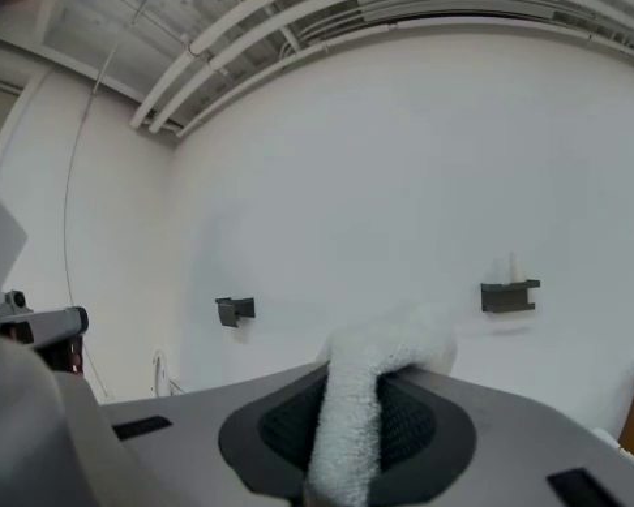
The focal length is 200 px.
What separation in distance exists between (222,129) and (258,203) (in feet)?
3.139

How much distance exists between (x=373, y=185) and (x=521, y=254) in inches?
26.47

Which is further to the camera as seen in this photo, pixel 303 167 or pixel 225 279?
pixel 225 279

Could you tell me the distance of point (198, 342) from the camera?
1.300 m

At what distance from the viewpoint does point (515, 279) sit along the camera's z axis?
1.553 ft

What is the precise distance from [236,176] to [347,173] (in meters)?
0.786

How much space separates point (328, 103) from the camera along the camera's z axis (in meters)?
0.998

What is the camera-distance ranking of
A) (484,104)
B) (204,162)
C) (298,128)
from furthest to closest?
(204,162)
(298,128)
(484,104)

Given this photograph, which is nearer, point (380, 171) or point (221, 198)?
point (380, 171)

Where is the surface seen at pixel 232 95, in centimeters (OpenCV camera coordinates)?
(-76.0, -134.3, 141.2)

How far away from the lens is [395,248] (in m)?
0.743

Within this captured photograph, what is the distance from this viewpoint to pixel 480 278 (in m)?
0.578

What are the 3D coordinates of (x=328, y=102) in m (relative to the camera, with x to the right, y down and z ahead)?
(0.039, -0.887, 1.001)

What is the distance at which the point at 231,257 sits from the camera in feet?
3.865

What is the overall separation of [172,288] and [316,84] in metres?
1.907

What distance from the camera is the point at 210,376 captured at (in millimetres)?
1221

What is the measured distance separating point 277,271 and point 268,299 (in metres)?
0.154

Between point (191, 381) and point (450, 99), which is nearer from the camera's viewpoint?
point (450, 99)

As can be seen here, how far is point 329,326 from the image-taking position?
834mm

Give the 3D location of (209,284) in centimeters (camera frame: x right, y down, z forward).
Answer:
(-72.9, 20.4, 126.7)

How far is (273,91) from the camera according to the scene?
49.13 inches

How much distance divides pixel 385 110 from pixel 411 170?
0.385m

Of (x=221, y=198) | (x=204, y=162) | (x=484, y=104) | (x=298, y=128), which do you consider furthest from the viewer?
(x=204, y=162)
